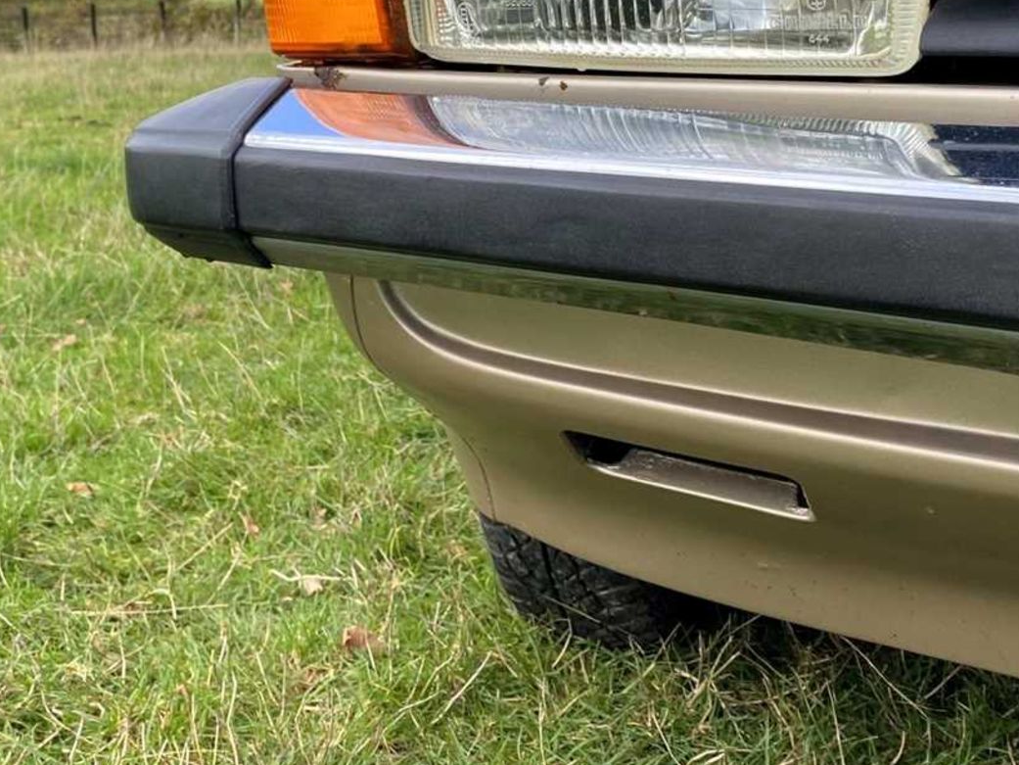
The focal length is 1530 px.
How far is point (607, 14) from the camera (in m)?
0.75
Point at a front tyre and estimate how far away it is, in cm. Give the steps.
Position in the image: (589, 595)
Edges: (486, 548), (706, 627)
Size in pixels = √((706 - 486)² + (627 - 548)²) = 234 px
True size ≈ 14.8 cm
Depth = focal length × true size / size in pixels = 1530 × 14.8 / 234 = 96.8 cm
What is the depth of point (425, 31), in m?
0.80
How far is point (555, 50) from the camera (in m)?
0.77
